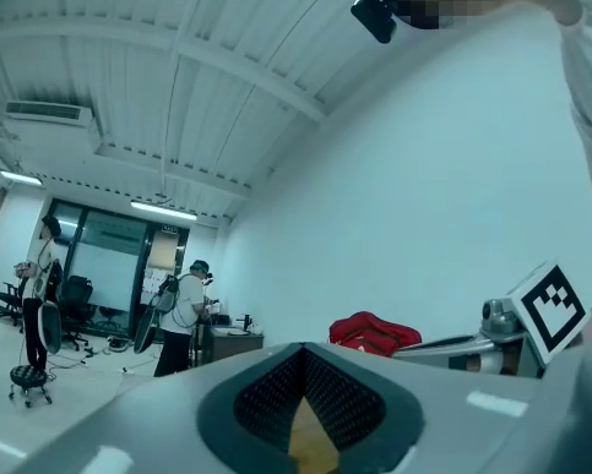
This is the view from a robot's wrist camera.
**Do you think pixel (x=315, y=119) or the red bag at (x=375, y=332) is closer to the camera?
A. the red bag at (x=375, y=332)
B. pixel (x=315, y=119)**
A

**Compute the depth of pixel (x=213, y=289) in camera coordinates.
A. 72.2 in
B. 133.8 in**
B

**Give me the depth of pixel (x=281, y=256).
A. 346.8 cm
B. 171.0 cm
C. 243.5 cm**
B

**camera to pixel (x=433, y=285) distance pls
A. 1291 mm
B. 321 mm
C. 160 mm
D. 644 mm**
D

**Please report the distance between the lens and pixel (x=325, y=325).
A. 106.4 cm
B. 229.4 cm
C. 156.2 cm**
A

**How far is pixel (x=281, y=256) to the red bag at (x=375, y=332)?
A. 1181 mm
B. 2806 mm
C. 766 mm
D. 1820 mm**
A

